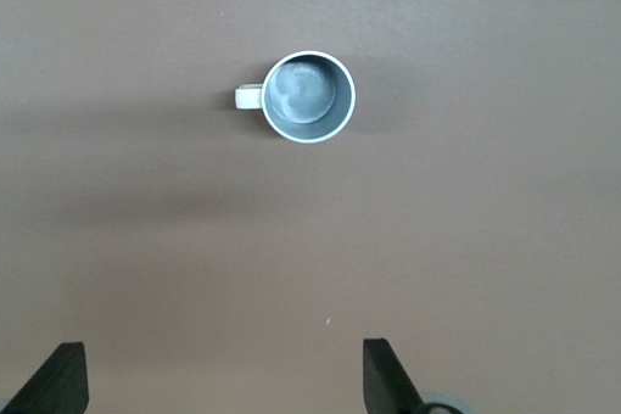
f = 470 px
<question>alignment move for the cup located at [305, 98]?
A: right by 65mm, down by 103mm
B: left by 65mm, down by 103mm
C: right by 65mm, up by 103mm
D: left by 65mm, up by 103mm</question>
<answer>C: right by 65mm, up by 103mm</answer>
